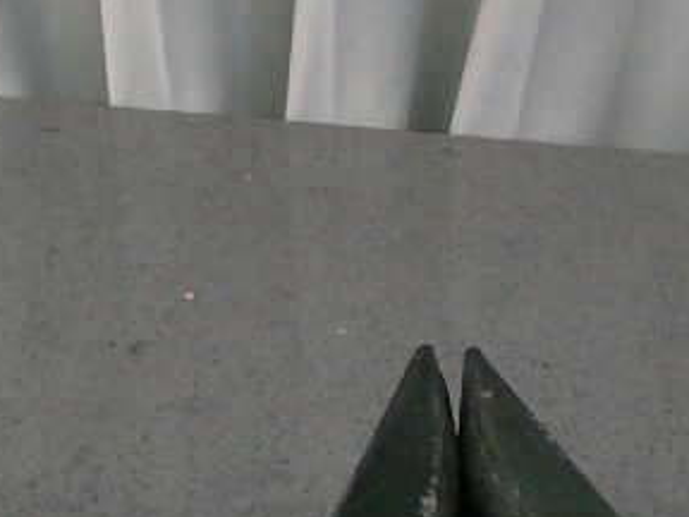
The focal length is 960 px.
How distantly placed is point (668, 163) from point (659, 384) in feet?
0.765

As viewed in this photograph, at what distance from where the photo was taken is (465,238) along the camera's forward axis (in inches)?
22.85

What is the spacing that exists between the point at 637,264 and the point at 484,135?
16.0cm

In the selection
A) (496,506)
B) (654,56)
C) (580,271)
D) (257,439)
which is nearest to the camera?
(496,506)

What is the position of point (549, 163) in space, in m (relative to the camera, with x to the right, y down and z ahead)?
(0.142, -0.066, 0.658)

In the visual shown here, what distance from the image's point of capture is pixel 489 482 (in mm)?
81

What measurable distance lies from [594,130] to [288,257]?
253 mm

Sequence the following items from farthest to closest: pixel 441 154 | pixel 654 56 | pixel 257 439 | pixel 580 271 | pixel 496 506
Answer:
pixel 441 154 > pixel 654 56 > pixel 580 271 > pixel 257 439 > pixel 496 506

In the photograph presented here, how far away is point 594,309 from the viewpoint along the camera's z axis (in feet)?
1.726

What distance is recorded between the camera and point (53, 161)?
0.648 m

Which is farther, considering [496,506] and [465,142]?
[465,142]

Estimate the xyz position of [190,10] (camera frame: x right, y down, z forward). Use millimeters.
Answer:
(-104, -167, 634)

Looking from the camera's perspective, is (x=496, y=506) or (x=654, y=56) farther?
(x=654, y=56)

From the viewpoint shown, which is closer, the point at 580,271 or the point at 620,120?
the point at 580,271

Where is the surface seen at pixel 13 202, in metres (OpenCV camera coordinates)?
(-0.210, -0.036, 0.604)

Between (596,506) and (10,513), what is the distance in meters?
0.377

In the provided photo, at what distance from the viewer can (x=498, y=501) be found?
3.08 inches

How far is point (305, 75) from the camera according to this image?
2.122 feet

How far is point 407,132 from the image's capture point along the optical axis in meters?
0.686

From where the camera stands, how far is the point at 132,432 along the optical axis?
447mm

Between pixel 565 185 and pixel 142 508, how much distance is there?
357mm

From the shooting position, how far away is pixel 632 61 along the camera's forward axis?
2.065ft

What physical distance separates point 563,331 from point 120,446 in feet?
0.764
